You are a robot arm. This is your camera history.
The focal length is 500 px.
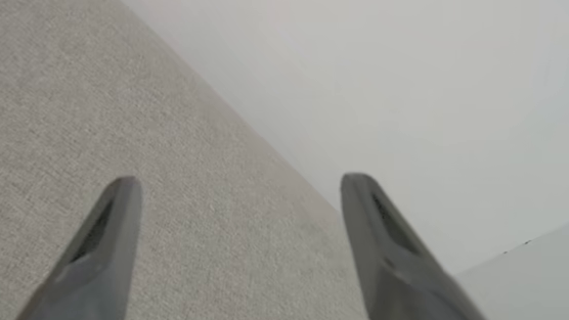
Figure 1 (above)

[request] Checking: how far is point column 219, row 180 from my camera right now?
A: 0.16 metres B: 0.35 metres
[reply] B
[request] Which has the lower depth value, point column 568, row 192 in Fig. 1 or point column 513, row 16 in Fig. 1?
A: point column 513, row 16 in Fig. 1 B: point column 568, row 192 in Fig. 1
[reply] A
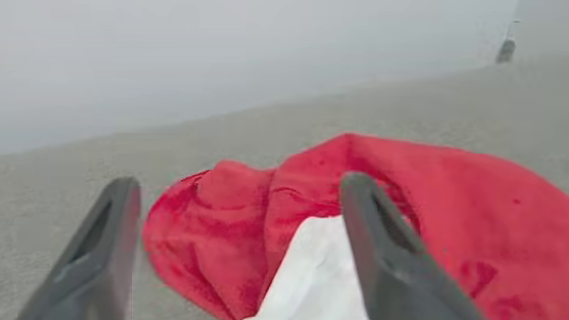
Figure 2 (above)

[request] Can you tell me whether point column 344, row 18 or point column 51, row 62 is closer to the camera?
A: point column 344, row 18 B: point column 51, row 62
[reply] B
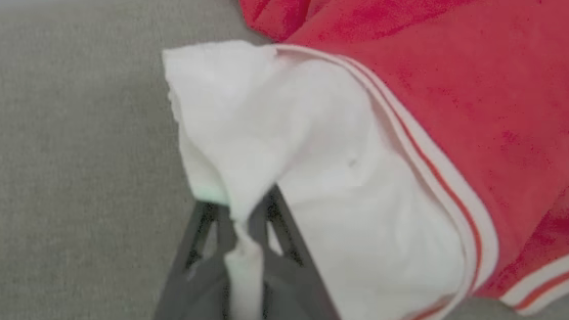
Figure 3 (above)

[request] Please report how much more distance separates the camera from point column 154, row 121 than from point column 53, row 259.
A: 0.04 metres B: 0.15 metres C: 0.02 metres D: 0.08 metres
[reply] A
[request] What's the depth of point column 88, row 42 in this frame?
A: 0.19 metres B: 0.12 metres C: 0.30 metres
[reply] C
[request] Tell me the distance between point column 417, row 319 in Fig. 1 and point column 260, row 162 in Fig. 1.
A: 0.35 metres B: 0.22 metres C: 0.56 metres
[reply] A
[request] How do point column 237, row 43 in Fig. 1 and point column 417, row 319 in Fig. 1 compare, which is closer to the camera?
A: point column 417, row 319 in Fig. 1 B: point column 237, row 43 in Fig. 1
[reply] A
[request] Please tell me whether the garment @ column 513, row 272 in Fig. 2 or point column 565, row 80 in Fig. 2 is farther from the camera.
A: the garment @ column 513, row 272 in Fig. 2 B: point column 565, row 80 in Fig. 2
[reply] B
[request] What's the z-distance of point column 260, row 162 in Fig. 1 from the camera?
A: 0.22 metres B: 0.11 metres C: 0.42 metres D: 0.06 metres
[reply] C
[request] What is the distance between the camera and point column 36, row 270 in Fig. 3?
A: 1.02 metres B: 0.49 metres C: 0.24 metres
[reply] C
